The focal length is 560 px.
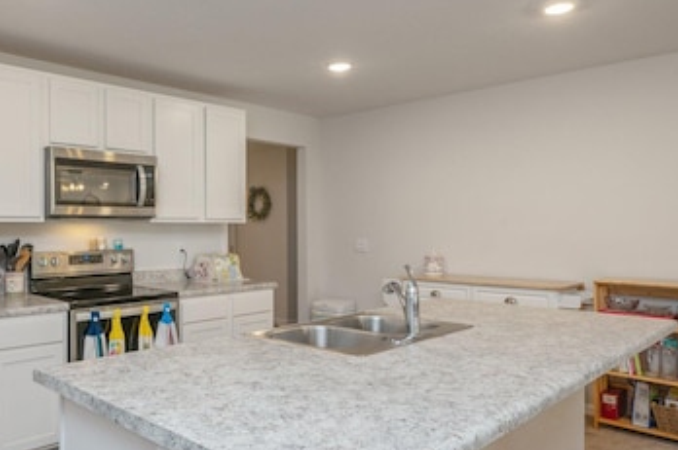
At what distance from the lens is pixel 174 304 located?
339 cm

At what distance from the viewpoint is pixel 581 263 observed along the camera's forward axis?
4.25 meters

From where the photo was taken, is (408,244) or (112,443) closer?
(112,443)

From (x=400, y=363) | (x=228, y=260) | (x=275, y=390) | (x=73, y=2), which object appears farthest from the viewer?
(x=228, y=260)

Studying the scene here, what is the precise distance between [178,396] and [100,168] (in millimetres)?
2454

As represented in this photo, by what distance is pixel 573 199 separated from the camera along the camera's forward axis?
428 cm

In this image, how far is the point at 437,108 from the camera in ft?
15.9

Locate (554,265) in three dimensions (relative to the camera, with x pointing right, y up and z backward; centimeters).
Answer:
(148, -29, -435)

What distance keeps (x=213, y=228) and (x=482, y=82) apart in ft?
7.75

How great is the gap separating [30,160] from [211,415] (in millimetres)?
2483

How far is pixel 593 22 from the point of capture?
3249 mm

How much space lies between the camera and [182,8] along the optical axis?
8.72 ft

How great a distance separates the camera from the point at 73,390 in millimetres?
1299

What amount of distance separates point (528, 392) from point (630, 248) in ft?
9.80

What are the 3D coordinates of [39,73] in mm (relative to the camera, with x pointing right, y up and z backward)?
(-1751, 893, -2988)

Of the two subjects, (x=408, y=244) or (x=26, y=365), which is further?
(x=408, y=244)

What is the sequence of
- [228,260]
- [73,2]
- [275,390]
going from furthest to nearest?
[228,260], [73,2], [275,390]

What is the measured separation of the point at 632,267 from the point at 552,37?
1.62 metres

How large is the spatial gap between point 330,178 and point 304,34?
247 cm

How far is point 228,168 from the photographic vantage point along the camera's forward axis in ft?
14.0

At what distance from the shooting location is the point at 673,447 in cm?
370

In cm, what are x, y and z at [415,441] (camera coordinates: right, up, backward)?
(13, -40, -107)

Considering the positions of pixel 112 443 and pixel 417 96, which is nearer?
pixel 112 443
